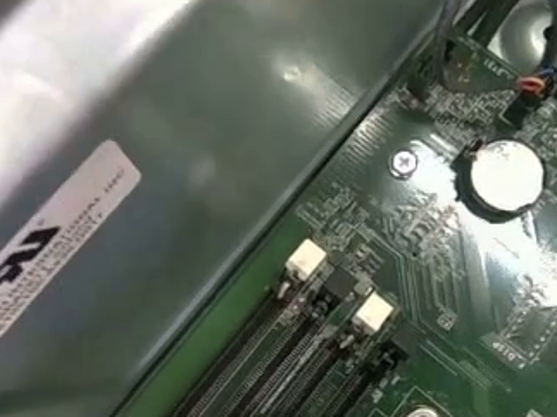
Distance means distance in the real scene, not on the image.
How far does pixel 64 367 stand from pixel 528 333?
122 mm

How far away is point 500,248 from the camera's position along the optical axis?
7.33 inches

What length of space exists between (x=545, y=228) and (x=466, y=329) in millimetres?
37

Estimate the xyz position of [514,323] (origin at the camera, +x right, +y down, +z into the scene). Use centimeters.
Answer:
(6.4, 3.1, 18.2)

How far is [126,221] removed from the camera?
9.2 cm

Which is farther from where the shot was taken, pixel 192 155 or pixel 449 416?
pixel 449 416

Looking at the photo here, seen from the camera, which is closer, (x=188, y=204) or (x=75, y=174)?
(x=75, y=174)

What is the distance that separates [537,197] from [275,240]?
7.3 cm

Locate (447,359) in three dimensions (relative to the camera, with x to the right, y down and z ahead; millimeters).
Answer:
(45, 40, 180)

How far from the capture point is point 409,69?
197mm

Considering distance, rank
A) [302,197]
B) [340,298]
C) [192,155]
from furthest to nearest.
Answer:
[302,197]
[340,298]
[192,155]

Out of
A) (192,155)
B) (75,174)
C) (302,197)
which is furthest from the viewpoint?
(302,197)

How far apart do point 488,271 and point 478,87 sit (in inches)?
2.11

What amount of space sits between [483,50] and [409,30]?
39mm

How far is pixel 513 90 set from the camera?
0.643 ft

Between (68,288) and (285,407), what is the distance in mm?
99

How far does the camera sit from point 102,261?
0.309 feet

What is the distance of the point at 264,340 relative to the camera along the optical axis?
0.179 m

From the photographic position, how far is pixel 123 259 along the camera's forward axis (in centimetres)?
10.2

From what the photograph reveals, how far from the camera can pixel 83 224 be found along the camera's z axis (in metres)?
0.080

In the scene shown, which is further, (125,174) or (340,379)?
(340,379)

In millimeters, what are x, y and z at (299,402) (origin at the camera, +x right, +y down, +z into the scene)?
(5, 50, 176)

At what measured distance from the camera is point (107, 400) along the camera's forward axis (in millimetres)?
171
